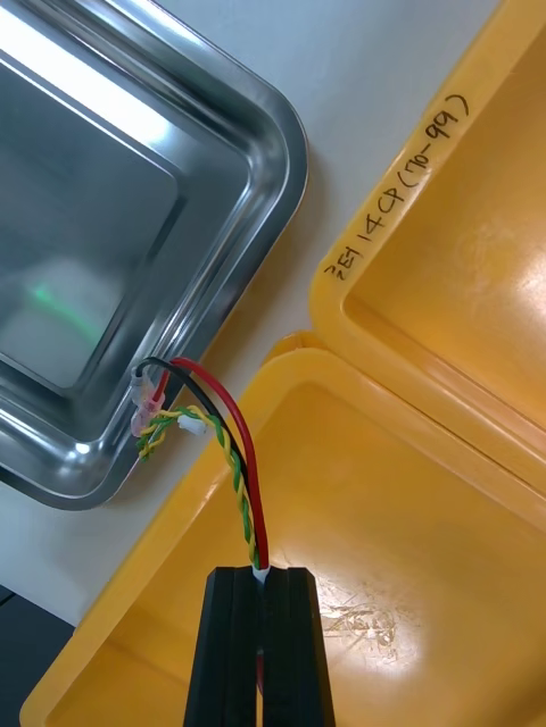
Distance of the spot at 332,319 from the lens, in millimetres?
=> About 185 millimetres
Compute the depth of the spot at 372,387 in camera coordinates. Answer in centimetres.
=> About 19.2 centimetres
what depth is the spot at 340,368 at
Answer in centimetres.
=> About 19.1 centimetres
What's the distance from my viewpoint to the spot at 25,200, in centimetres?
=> About 24.3 centimetres
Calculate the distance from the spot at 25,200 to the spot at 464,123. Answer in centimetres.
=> About 21.9 centimetres
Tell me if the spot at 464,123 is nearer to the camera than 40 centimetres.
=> Yes
